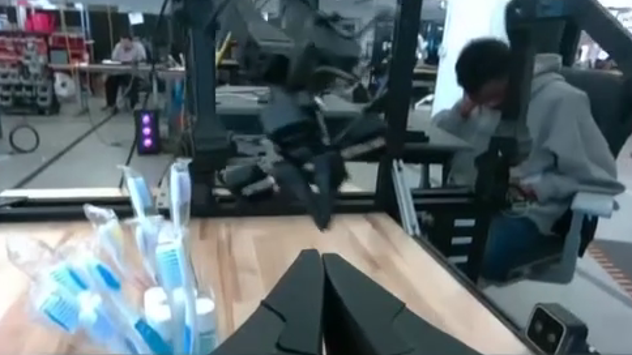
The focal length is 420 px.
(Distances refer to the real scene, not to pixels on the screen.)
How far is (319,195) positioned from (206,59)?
0.35m

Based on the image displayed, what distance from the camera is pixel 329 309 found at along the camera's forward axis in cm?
8.7

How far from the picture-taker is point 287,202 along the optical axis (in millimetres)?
730

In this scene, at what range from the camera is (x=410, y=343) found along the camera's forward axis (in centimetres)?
6.2

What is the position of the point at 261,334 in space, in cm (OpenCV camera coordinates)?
(-0.8, 2.4, 6.3)

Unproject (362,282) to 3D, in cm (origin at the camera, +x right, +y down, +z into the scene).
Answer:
(0.9, 2.1, 8.6)

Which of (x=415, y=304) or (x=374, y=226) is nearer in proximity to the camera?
(x=415, y=304)

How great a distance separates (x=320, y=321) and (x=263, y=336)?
0.01m

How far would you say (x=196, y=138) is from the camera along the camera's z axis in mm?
699

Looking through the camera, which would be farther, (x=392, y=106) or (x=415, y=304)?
(x=392, y=106)

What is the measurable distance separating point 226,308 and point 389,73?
443 mm

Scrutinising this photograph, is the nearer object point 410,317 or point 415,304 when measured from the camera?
point 410,317

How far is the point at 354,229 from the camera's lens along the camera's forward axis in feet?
2.28

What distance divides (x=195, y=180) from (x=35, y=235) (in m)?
0.25

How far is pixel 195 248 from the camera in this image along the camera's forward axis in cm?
58.6

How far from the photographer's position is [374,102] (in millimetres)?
697

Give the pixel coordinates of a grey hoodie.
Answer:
[539, 127]

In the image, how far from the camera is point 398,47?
2.226 feet
